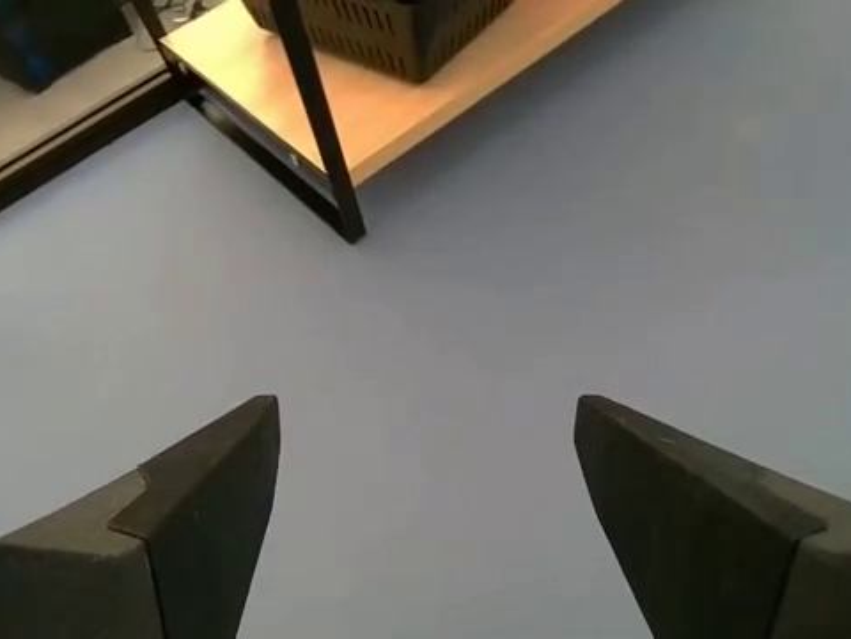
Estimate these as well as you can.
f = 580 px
Prompt: In the wrist-mounted camera's picture, how far above or below the tool's aim does the black basket located at (401, 36) appear in mm? No need to be exact.
Response: 93 millimeters up

Prompt: to get to the shelf board located at (389, 112), which way does the gripper go and how far on each axis
Report lengths in mm. No need to be exact.
Response: 0 millimeters left, 58 millimeters up and 216 millimeters forward

